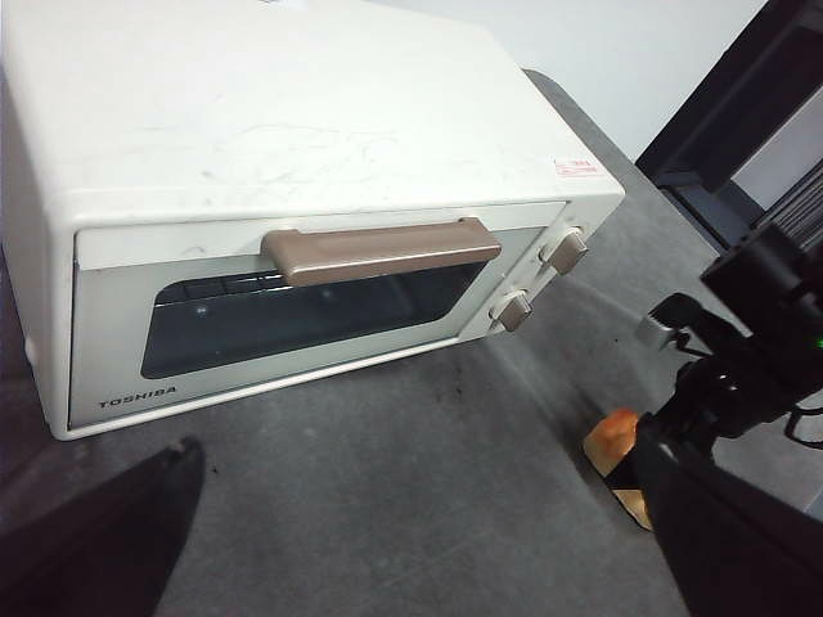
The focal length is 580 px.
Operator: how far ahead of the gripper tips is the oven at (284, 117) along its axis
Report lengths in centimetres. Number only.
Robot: 20.8
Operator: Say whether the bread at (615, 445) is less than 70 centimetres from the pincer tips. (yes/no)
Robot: yes
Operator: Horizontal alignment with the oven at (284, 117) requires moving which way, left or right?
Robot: left
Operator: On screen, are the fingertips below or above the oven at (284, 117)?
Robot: below
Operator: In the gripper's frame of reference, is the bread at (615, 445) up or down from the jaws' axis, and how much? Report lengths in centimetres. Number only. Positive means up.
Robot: -21.5
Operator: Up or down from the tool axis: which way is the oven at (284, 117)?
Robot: up
